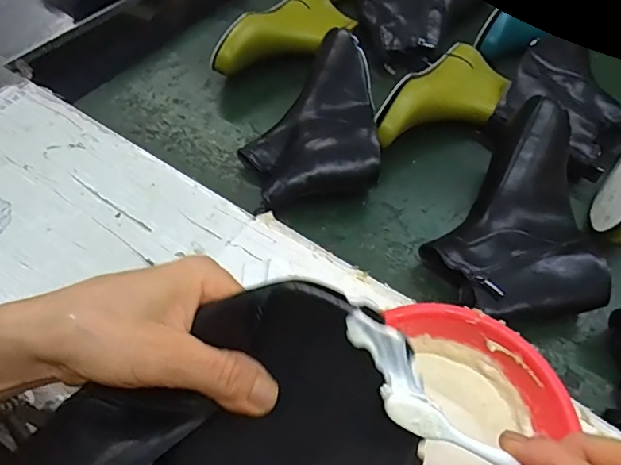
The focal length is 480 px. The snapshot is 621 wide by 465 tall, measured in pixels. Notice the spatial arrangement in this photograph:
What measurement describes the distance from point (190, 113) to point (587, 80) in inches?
21.42

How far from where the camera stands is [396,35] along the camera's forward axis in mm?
753

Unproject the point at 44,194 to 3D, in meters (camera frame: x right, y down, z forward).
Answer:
(-0.304, -0.043, 0.551)

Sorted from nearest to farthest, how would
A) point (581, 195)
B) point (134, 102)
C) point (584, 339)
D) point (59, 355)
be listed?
point (59, 355), point (584, 339), point (581, 195), point (134, 102)

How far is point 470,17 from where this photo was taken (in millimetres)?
796

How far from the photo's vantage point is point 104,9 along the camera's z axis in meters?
0.76

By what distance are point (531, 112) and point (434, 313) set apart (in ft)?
0.98

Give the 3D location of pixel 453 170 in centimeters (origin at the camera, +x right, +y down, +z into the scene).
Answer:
(19.2, -8.4, 65.0)

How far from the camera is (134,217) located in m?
0.54

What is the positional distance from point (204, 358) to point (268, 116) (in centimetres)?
52.2

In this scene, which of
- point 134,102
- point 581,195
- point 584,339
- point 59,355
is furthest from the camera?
point 134,102

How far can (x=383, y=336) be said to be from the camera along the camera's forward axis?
237 millimetres

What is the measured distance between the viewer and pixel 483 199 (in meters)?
0.57

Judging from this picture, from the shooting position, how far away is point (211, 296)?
246 millimetres

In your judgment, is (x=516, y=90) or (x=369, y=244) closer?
(x=369, y=244)

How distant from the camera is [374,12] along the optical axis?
768mm

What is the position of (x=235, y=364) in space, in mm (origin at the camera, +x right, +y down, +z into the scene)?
(-36, 63, 230)

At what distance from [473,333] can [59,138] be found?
52.1cm

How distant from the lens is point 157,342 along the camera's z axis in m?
0.22

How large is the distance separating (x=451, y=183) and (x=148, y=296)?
0.49 meters

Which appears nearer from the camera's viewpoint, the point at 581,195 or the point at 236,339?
the point at 236,339

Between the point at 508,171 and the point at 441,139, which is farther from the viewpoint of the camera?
the point at 441,139

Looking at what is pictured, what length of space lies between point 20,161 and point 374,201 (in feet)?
1.41
